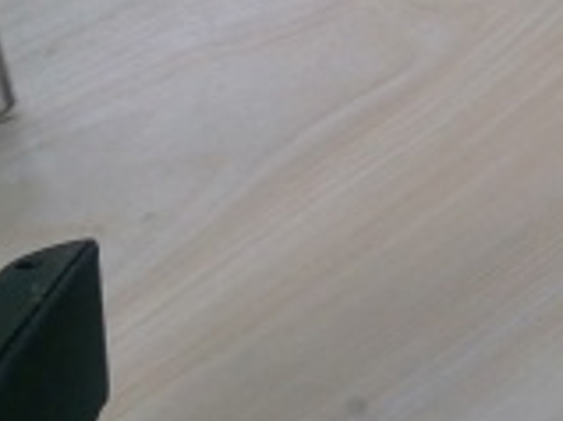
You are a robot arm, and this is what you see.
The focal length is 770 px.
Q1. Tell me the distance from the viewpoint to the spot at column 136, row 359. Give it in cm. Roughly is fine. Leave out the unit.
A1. 22

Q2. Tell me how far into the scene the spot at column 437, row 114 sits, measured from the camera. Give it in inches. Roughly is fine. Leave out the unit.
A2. 10

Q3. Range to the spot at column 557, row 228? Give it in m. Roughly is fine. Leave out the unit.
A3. 0.26

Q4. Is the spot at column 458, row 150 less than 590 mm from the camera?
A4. Yes

